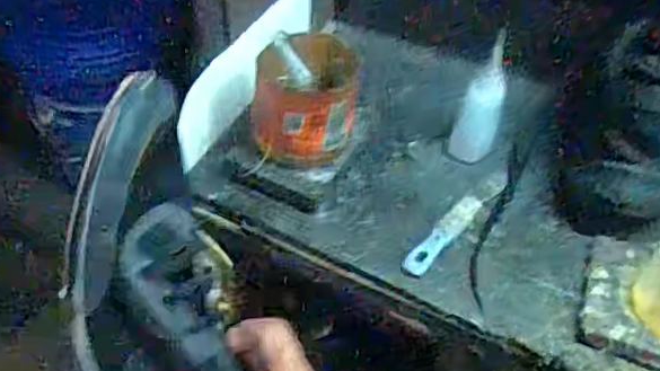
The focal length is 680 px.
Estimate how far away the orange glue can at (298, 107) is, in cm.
53.2
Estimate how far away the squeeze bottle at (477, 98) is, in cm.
55.1
